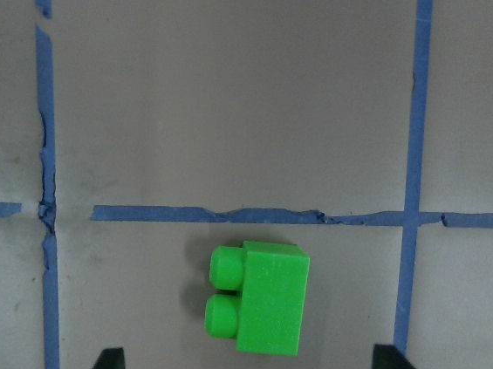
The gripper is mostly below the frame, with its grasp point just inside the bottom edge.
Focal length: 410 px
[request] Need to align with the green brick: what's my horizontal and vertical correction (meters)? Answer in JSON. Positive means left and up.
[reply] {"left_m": -0.017, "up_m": 0.010}
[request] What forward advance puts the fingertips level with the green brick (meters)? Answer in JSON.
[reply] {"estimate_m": 0.082}
